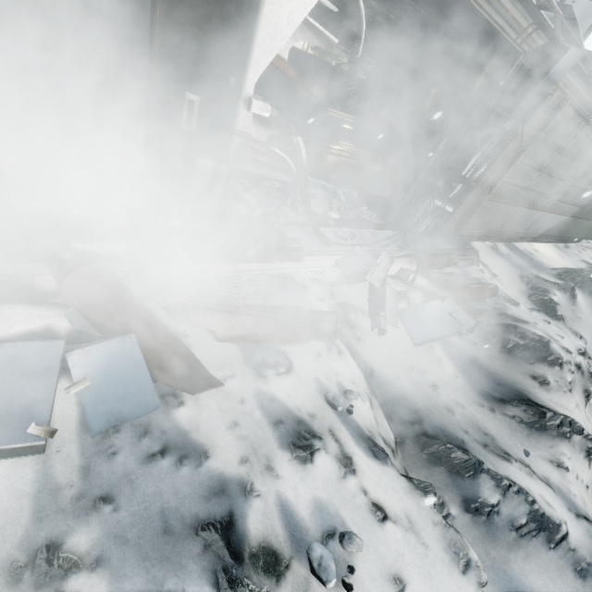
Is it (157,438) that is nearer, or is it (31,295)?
(157,438)

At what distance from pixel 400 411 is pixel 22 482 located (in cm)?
288

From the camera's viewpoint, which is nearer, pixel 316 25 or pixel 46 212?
pixel 316 25

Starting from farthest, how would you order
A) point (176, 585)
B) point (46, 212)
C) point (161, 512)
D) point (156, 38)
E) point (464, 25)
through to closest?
point (464, 25), point (46, 212), point (156, 38), point (161, 512), point (176, 585)

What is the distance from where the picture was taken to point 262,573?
1.36 meters

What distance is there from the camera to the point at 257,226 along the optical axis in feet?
11.1

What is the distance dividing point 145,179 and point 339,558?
2.99m

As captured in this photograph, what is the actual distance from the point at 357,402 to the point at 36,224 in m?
2.87

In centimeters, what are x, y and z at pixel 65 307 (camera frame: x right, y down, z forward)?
(-162, 8, 208)

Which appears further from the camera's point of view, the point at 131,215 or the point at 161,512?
the point at 131,215

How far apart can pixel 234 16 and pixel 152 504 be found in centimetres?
295

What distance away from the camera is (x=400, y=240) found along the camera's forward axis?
16.4ft

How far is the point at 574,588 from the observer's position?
2355 millimetres

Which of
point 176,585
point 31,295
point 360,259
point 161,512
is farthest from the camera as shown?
point 360,259

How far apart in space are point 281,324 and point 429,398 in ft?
6.21

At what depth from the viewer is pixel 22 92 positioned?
6.89ft

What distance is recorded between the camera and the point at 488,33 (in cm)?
866

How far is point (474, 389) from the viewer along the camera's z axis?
3.57 metres

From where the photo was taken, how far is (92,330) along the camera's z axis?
217 centimetres

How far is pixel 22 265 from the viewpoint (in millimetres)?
2113

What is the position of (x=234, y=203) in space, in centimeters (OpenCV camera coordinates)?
(-74, -111, 358)

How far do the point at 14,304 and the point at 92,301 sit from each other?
0.42m

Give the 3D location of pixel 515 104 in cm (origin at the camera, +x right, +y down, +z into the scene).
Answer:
(266, -232, 359)
